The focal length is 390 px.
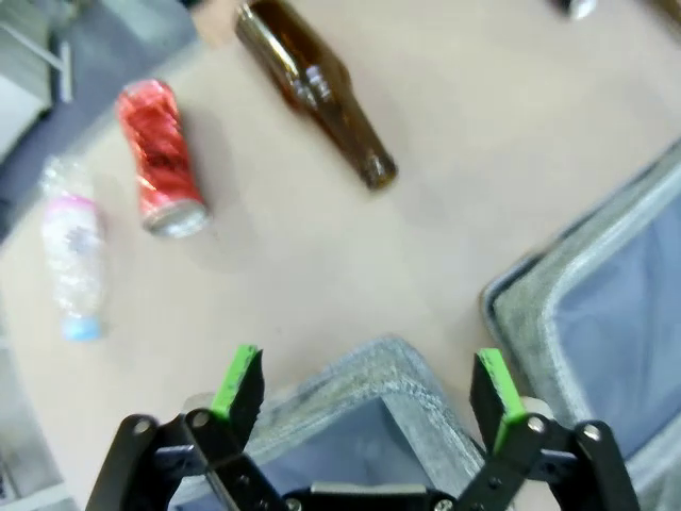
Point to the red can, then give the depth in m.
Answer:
(161, 159), 0.276 m

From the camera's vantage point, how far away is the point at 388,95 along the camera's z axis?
0.306 metres

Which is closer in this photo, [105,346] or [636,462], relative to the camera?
[636,462]

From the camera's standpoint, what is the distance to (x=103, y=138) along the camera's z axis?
0.355 meters

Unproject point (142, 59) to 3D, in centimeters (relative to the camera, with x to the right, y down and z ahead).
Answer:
(-81.1, -82.4, 127.9)

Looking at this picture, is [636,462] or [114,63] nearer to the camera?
[636,462]

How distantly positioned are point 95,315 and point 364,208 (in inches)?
10.32

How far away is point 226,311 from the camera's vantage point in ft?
0.994

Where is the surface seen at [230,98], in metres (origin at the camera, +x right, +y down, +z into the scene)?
(-0.103, -0.152, 0.330)

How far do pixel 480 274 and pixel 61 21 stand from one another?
102.38 inches

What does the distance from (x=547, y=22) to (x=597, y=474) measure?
391 mm

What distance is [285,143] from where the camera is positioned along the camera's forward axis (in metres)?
0.314

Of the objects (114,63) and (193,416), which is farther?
(114,63)

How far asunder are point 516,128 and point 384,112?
0.112 meters

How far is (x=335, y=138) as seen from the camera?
0.897 feet

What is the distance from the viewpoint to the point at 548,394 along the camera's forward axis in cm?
17.9

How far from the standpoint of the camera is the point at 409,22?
12.34 inches

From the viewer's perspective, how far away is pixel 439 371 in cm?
27.1
